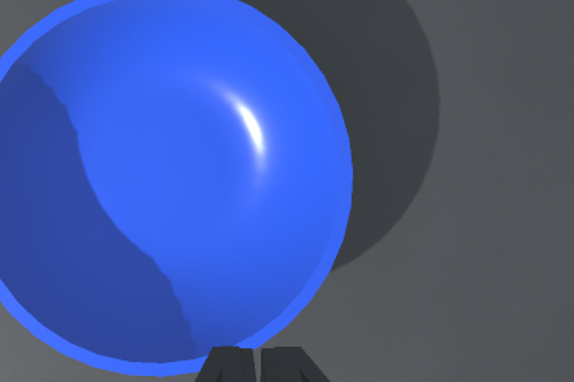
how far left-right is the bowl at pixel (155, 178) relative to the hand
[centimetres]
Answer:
Something like 1.7 cm left.
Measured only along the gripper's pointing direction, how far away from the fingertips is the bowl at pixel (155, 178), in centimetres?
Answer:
I'd say 11.4 cm.
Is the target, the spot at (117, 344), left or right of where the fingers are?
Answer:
My answer: left.
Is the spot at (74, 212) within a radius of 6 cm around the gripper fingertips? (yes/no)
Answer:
no
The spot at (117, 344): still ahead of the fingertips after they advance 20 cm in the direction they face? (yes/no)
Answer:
no
